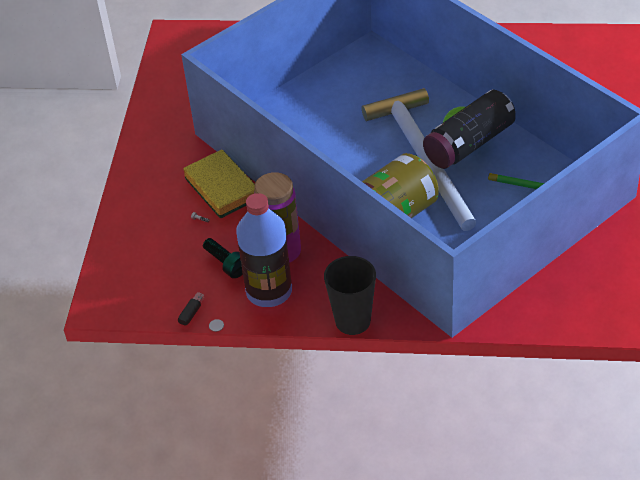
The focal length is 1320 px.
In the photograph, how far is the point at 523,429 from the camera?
104.41 inches

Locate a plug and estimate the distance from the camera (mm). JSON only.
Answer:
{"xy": [190, 309], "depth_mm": 1920}

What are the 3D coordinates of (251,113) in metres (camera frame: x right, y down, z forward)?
(-0.103, -0.191, 1.990)

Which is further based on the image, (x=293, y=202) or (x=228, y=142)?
(x=228, y=142)

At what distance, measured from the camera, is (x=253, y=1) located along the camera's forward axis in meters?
3.673

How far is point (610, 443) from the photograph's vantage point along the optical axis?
2.617 meters

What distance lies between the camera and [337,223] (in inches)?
77.22

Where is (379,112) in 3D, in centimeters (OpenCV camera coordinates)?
(9.8, -21.0, 217.5)

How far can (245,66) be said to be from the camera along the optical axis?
7.136ft

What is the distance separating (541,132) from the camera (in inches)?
83.53

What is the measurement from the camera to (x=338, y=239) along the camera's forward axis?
1.987 meters

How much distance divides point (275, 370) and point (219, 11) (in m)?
1.263

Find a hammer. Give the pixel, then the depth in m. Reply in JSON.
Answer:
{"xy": [416, 142], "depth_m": 2.112}

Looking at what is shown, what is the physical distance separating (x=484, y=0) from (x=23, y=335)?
1571mm

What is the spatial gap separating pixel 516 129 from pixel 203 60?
51.9 cm

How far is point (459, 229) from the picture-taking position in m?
2.009

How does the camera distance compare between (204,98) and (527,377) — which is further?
(527,377)

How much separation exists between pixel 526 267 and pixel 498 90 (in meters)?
0.372
